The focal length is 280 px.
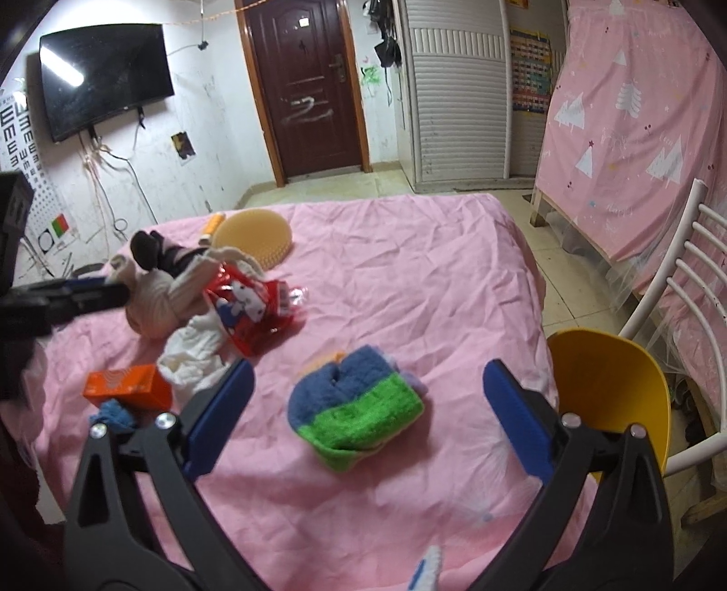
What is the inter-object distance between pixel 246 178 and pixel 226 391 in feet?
9.095

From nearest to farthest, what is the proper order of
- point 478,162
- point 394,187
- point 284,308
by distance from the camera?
point 284,308 < point 478,162 < point 394,187

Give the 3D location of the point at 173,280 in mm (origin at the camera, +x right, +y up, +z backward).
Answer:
(-158, 5, -187)

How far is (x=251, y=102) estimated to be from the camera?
6.185 feet

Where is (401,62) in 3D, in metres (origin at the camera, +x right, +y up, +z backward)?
(0.210, 1.422, -1.343)

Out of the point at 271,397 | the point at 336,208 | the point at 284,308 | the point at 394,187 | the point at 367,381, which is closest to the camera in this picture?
the point at 367,381

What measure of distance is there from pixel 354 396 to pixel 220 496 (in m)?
0.093

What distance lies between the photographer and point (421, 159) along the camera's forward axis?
5.941 feet

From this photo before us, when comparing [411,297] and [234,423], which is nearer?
[234,423]

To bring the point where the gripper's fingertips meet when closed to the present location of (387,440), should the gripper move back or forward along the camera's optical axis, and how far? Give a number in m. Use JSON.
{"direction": "back", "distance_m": 0.020}

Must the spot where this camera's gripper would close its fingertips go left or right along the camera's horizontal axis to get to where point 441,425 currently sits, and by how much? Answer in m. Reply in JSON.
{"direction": "right", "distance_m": 0.035}

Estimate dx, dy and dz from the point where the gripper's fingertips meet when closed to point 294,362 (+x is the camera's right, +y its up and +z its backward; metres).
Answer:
(-0.046, -0.009, -0.033)

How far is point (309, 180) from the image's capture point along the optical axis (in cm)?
245.4

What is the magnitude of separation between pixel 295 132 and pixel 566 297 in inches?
94.58

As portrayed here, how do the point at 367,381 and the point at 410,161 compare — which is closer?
the point at 367,381

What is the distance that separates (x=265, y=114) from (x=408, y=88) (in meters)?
1.292

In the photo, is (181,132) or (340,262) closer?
(340,262)

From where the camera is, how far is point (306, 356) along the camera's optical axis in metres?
0.164

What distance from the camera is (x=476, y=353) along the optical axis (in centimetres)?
14.7

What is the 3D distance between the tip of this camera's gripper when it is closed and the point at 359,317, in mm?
58

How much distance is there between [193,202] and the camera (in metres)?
1.522

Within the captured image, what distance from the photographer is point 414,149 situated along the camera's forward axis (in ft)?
5.781

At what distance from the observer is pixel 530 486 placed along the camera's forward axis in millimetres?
87

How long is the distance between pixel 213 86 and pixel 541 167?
8.226 ft

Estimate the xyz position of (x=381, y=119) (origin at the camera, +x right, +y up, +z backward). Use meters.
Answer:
(0.114, 1.444, -2.118)

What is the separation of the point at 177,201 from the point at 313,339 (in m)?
1.712

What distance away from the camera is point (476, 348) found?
15.0 cm
